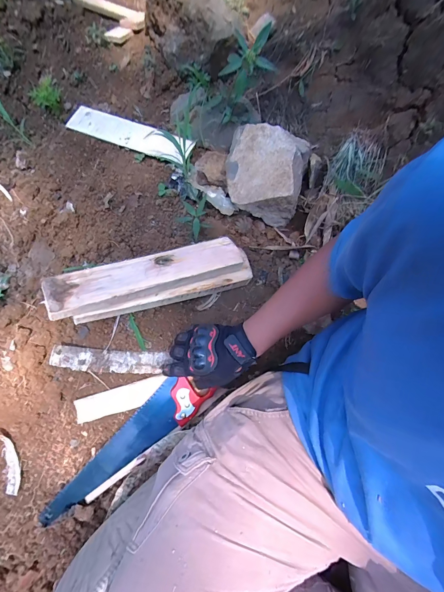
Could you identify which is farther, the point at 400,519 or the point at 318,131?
the point at 318,131

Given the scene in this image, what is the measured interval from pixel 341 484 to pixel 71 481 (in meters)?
0.511

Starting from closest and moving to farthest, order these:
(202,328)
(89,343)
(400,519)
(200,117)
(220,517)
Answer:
(400,519), (220,517), (202,328), (89,343), (200,117)

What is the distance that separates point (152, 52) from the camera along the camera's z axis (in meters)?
0.972

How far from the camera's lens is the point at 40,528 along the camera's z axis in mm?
557

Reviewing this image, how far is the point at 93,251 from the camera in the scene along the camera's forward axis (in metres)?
0.622

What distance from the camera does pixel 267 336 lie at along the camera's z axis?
48.8cm

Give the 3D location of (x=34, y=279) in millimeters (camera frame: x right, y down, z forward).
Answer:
(-407, -36, 617)

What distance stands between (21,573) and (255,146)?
987 mm

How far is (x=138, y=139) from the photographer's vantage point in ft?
2.601

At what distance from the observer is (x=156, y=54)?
0.973m

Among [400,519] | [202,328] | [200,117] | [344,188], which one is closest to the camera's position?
[400,519]

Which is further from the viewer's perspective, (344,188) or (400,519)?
(344,188)

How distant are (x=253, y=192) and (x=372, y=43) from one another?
0.515 m

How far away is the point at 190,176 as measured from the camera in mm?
709

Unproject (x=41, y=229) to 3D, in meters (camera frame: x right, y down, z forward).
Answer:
(-0.403, -0.148, 0.634)

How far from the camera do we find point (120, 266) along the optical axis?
559 mm

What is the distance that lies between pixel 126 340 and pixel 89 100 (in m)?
0.879

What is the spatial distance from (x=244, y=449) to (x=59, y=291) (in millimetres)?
403

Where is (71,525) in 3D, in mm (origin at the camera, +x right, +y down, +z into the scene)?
(-291, 444, 548)

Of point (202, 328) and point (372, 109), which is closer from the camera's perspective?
point (202, 328)

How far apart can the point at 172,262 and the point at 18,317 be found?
1.148 ft

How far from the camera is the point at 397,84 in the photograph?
0.693 m
